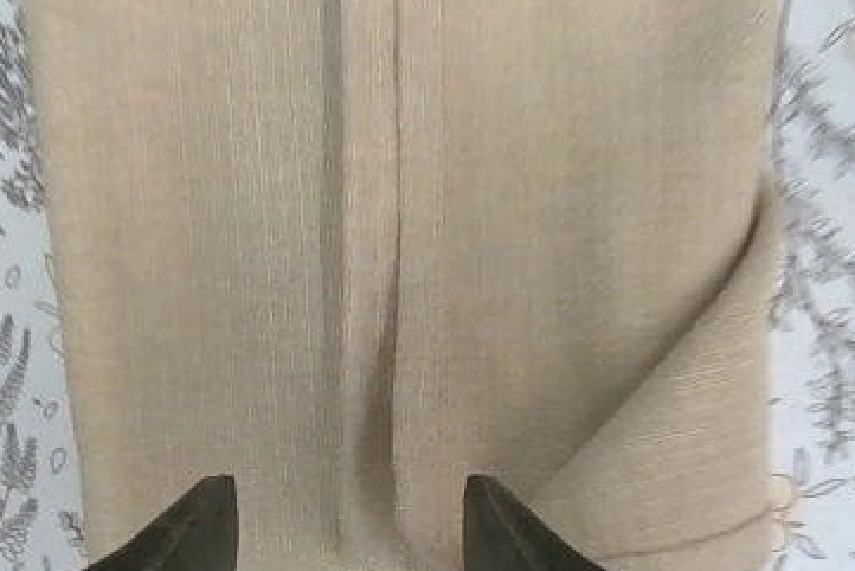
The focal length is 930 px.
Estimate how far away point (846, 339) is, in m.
0.209
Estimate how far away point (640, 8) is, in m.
0.192
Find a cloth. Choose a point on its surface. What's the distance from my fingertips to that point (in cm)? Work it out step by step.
Where the fingertips would meet: pixel (347, 500), depth ~ 14.9 cm
Cloth: pixel (406, 74), depth ~ 20.5 cm
Forward = object depth - fingertip depth = 20.5 - 14.9 = 5.6 cm
Right of the fingertips ~ 1.2 cm
Down from the fingertips ~ -8.6 cm
Distance = sqrt(forward**2 + right**2 + down**2) = sqrt(5.6**2 + 1.2**2 + (-8.6)**2) = 10.3 cm
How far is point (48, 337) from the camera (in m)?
0.233
